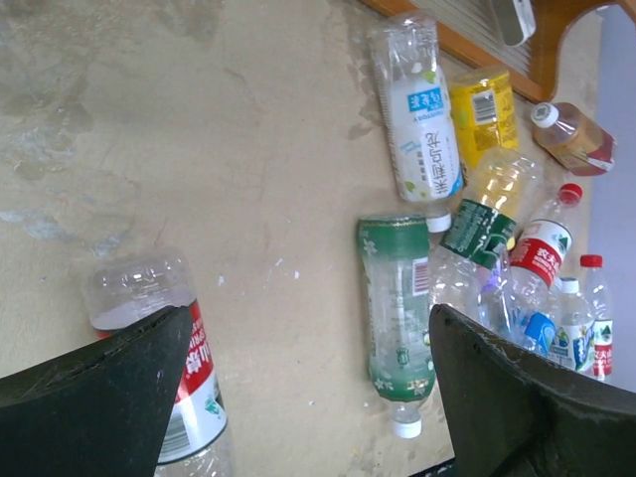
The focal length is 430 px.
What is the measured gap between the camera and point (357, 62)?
0.41 meters

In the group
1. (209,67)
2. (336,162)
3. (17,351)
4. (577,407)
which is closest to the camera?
(577,407)

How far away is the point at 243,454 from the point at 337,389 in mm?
105

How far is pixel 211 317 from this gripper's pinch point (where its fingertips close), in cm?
20.7

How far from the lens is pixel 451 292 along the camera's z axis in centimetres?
42.8

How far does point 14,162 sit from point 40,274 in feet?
0.23

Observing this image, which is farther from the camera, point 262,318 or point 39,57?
point 262,318

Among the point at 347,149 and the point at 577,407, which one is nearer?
the point at 577,407

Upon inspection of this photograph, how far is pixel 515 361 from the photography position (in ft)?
0.30

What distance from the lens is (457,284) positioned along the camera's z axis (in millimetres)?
425

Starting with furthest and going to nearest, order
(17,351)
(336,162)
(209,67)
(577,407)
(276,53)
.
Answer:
(336,162) > (276,53) > (209,67) > (17,351) > (577,407)

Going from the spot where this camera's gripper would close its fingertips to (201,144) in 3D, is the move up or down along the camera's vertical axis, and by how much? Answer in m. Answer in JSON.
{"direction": "up", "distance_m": 0.096}

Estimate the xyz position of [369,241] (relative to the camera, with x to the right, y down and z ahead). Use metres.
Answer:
(0.047, 0.003, 0.388)

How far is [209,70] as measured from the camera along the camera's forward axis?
0.33 metres

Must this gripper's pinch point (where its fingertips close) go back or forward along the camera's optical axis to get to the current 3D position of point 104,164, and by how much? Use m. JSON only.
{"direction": "forward", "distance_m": 0.140}

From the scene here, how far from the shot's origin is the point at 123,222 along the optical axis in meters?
0.30

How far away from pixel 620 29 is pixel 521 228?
0.48m

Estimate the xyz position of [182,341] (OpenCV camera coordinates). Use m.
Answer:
(-0.044, 0.033, 0.139)

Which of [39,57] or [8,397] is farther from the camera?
[39,57]

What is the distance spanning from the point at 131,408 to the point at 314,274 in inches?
11.56

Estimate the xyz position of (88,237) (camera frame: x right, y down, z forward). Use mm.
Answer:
(-150, -1, 284)

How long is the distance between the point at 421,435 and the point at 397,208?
270mm

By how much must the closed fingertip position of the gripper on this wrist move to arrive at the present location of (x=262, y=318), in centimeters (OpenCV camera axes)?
(-4.3, 4.2, 21.5)

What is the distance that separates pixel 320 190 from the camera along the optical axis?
39.4cm

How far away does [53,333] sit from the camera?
10.77 inches

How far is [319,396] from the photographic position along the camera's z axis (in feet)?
1.32

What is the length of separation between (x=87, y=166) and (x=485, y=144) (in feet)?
1.25
